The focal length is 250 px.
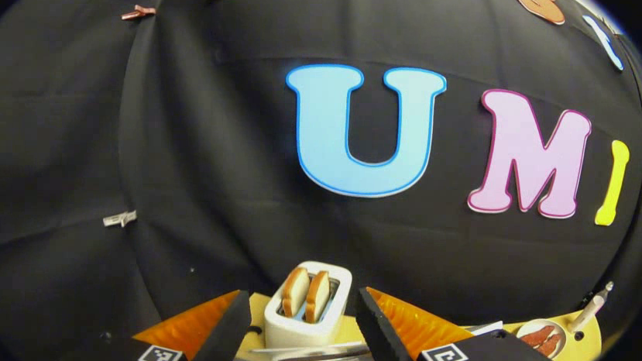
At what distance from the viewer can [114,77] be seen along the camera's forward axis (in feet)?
1.498

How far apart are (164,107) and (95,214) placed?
0.391 m

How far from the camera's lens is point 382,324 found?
9.9cm

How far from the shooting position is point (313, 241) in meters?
0.552

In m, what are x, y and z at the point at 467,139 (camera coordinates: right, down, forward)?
(0.298, -0.097, 0.434)

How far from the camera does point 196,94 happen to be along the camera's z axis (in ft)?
1.680

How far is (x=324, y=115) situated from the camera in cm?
48.1

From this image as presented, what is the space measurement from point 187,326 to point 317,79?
0.494 m

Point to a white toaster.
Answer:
(303, 331)

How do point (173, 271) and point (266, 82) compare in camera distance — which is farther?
point (173, 271)

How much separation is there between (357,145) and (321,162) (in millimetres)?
84

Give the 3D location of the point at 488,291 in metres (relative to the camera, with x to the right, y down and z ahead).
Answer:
(0.448, 0.319, 0.474)

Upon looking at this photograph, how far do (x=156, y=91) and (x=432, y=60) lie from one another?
68.1 cm

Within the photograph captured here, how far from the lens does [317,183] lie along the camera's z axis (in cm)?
51.7

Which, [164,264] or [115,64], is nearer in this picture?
[115,64]

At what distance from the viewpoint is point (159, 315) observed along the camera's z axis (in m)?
0.637

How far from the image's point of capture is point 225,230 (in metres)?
0.599

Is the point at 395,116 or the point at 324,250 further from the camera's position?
the point at 324,250
